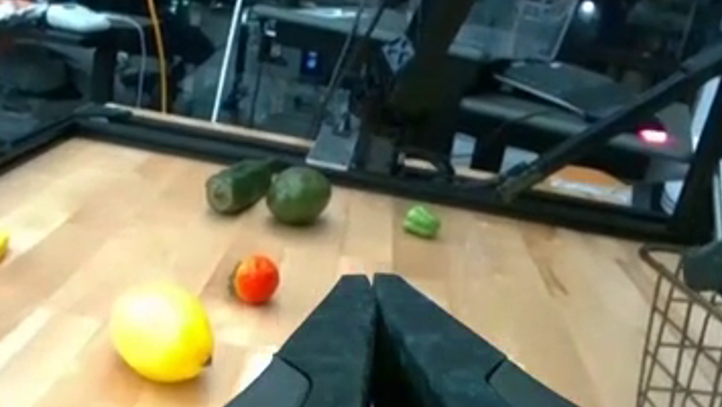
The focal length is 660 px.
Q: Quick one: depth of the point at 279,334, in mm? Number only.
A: 450
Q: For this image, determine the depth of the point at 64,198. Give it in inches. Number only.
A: 23.3
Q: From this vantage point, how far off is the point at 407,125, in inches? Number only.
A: 30.6
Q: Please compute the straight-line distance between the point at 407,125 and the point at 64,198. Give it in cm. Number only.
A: 38.7
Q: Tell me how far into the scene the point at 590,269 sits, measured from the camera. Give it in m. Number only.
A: 0.672
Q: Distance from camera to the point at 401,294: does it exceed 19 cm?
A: no
